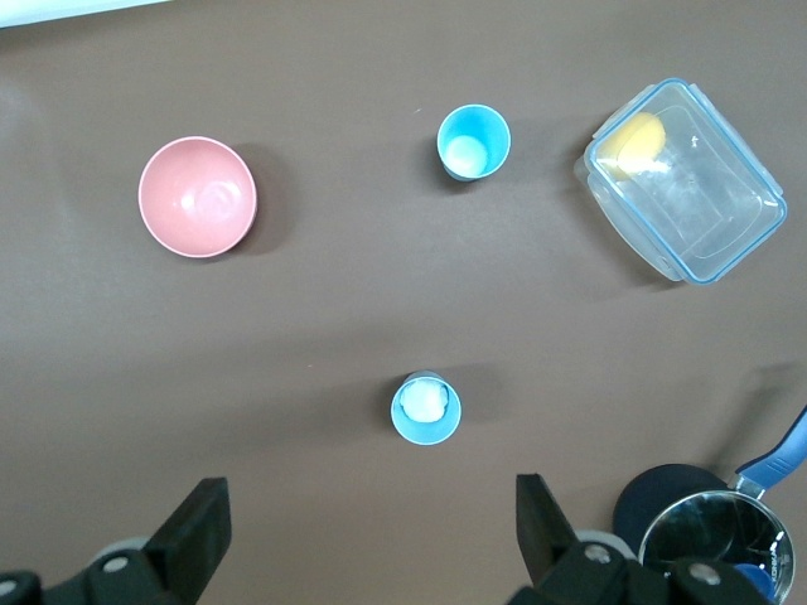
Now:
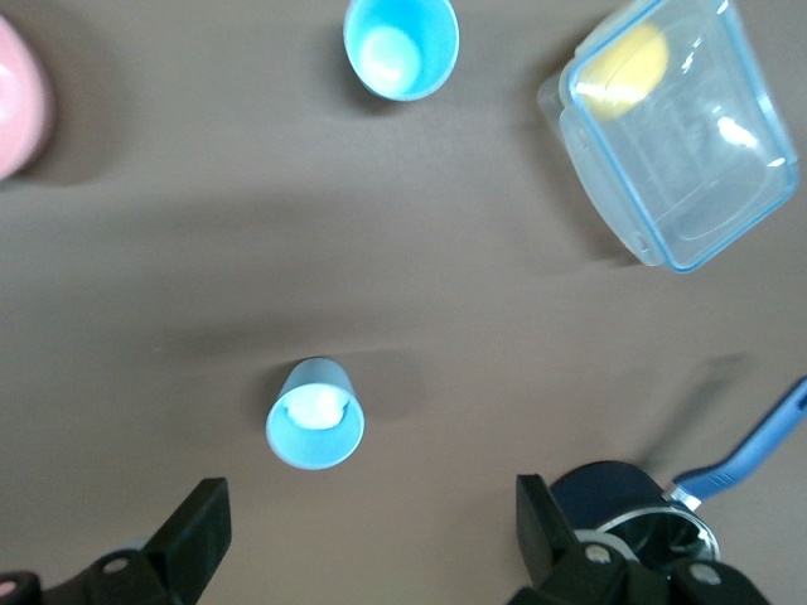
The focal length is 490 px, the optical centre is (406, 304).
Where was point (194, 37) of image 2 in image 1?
[341, 156]
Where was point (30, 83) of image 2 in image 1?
[248, 193]
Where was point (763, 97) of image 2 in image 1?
[744, 151]
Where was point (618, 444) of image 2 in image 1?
[684, 447]
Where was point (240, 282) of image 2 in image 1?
[367, 315]
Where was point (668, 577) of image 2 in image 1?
on the gripper
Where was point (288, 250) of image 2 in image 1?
[401, 290]
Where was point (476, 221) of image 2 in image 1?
[536, 261]
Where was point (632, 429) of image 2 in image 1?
[695, 433]
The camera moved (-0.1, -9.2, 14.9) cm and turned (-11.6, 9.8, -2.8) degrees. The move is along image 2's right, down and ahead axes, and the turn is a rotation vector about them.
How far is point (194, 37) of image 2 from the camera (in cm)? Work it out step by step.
Match in image 1: (341, 156)
Lens distortion: small
With the camera's turn undone = (341, 156) rotated by (11.6, -9.8, 2.8) degrees = (253, 24)
Shift in x = 253 − 194 = 59 px
Pixels from centre = 253 − 406 = -153 px
Depth = (focal length × move right − pixels from centre × move ahead) ÷ shift = (490 × (-0.1) − (-153) × 14.9) ÷ 59 = (-49 − (-2279.7)) ÷ 59 = 2230.7 ÷ 59 = 37.8 cm
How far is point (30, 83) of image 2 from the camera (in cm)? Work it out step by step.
Match in image 1: (248, 193)
Lens distortion: small
With the camera's turn undone = (248, 193) rotated by (11.6, -9.8, 2.8) degrees = (142, 57)
Shift in x = 142 − 30 = 112 px
Pixels from centre = 142 − 406 = -264 px
Depth = (focal length × move right − pixels from centre × move ahead) ÷ shift = (490 × (-0.1) − (-264) × 14.9) ÷ 112 = (-49 − (-3933.6)) ÷ 112 = 3884.6 ÷ 112 = 34.7 cm
